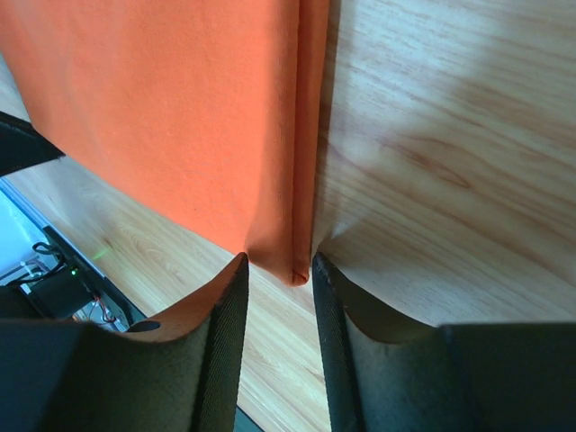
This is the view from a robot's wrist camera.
- lens-to-point at (x=303, y=77) distance (meters): 0.096
- est. distance the point at (x=303, y=77) to the point at (x=18, y=72) (meters): 0.212
- camera-to-point at (x=553, y=44) distance (meters): 0.067
- the point at (x=18, y=72) depth from viewpoint (meters): 0.213
- distance from camera to the point at (x=570, y=101) (meters): 0.070
- real distance the point at (x=259, y=189) to the point at (x=340, y=128) (meters): 0.035
- the point at (x=340, y=128) camera range (meters): 0.108
- the point at (x=469, y=243) depth from viewpoint (meters): 0.101
